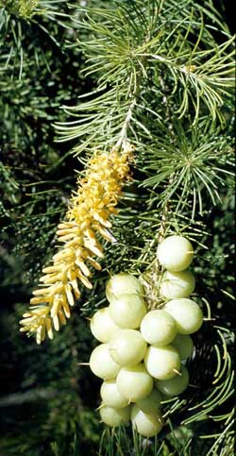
Q: Looking at this photo, what's the depth of the bunch of green fruit at 144,344?
(A) 172 mm (B) 369 mm
A: B
Q: Report the point-to-point distance between the bunch of green fruit at 144,344 and the green fruit at 134,382.
A: 13 mm
Q: How far is the yellow flower spike at 78,242 from me, looking through this camera?
(A) 191 mm (B) 365 mm (C) 1333 mm (D) 698 mm
A: B
Q: What depth does the camera see pixel 143,372 at?
(A) 373 mm (B) 543 mm
A: A
Q: For this image, determine the depth of the round fruit at 127,347.
(A) 236 mm (B) 363 mm
A: B
Q: The green fruit at 134,382 closer than 700 mm to the lens?
(A) No (B) Yes
A: B
Q: Estimate the real-world distance between the yellow flower spike at 78,242 and the round fruit at 127,347.
(A) 39 mm (B) 16 mm (C) 10 mm (D) 25 mm
A: A
